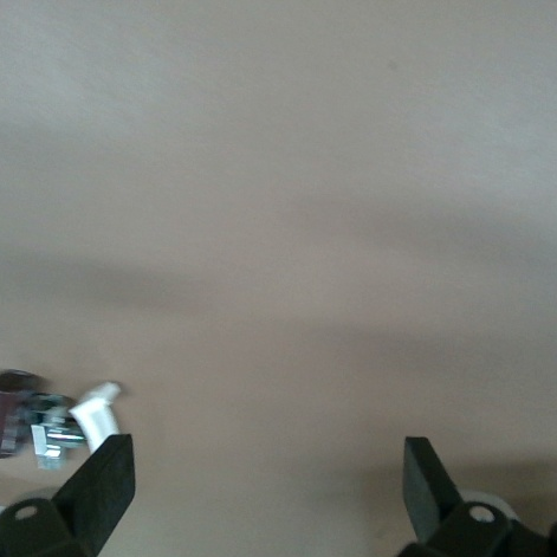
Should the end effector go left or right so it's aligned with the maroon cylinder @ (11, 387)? left
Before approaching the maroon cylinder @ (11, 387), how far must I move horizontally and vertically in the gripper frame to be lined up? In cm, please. left 20.1 / down 2.5
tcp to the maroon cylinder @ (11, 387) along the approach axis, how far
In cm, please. 17.0
